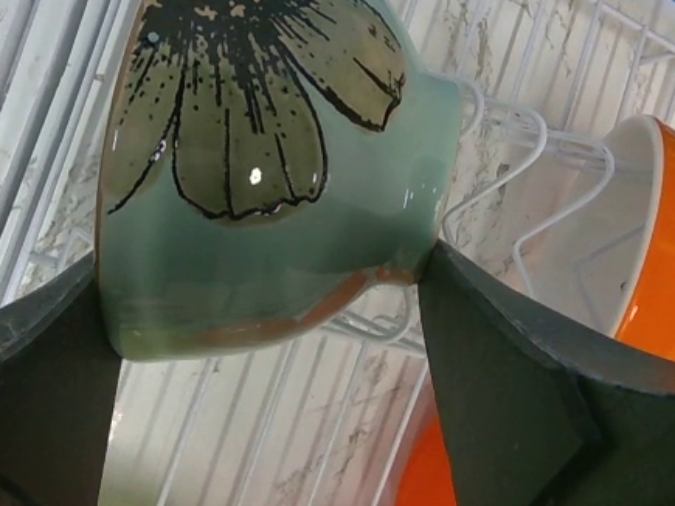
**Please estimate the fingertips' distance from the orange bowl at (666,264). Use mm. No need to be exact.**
106 mm.

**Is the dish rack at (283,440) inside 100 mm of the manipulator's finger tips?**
No.

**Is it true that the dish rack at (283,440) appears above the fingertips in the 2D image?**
No.

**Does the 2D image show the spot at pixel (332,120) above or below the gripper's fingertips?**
Above.

